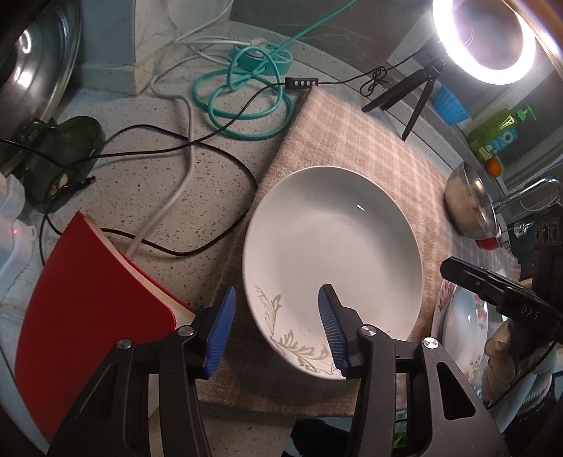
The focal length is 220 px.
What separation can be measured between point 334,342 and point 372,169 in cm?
22.9

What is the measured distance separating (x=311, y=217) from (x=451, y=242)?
0.883 feet

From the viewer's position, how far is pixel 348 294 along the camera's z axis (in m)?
0.180

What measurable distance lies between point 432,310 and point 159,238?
1.049 feet

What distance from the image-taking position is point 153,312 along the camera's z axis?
88mm

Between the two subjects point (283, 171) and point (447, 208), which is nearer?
point (283, 171)

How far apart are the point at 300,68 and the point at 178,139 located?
321 mm

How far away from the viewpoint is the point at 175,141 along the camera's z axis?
207mm

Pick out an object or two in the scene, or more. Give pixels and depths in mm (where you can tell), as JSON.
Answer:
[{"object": "tripod", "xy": [404, 88], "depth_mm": 283}, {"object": "red book", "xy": [81, 309]}, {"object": "tap", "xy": [528, 189]}, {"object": "soap bottle", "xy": [496, 134]}, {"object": "checked cloth", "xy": [355, 141], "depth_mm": 258}]

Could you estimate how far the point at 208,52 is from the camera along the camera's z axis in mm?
286

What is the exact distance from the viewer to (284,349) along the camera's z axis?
12.8cm

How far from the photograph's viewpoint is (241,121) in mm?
245

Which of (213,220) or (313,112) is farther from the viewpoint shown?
(313,112)

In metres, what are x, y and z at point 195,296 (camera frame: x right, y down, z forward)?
(-0.069, 0.053, 0.166)

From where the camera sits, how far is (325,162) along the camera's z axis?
22.3 cm

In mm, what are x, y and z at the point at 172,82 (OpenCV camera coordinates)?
(-158, -225, 237)

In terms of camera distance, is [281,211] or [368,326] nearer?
[368,326]

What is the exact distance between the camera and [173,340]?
0.069 metres
